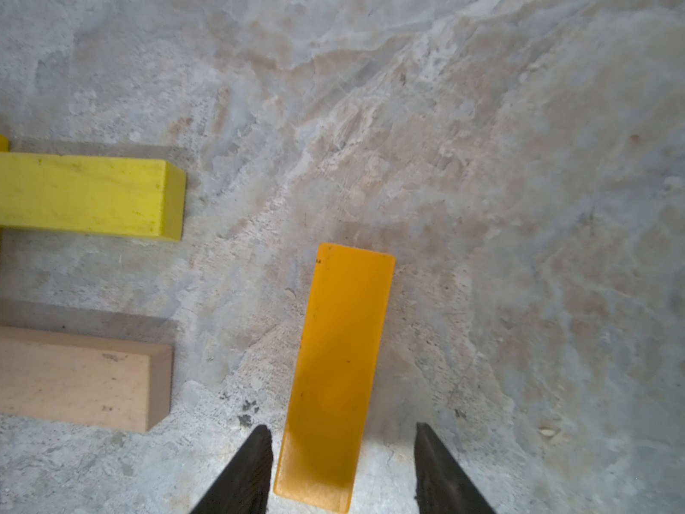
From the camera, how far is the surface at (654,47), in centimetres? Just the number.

12

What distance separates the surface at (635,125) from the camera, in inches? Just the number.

5

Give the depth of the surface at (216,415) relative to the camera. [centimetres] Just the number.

12

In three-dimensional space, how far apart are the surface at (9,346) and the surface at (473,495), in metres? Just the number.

0.18

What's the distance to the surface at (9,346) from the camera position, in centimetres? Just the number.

12

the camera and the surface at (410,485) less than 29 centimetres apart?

Yes.

